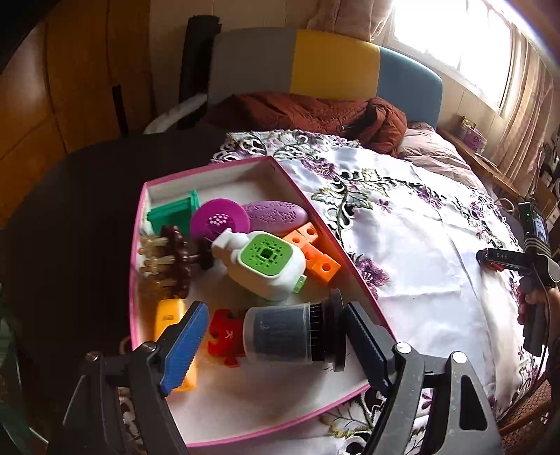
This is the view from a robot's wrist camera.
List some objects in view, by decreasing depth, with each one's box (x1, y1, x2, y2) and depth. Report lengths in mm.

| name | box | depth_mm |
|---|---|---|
| dark red jacket | [203, 92, 407, 156] | 571 |
| orange plastic block | [297, 222, 318, 244] | 216 |
| orange plastic block | [283, 231, 308, 248] | 205 |
| green plastic clip | [147, 190, 200, 236] | 205 |
| orange plastic block | [301, 242, 323, 270] | 192 |
| orange plastic block | [309, 253, 341, 285] | 189 |
| red plastic toy | [208, 309, 245, 368] | 156 |
| yellow plastic object | [154, 299, 197, 391] | 142 |
| clear plastic container | [243, 303, 312, 363] | 126 |
| white pink box | [129, 157, 392, 447] | 125 |

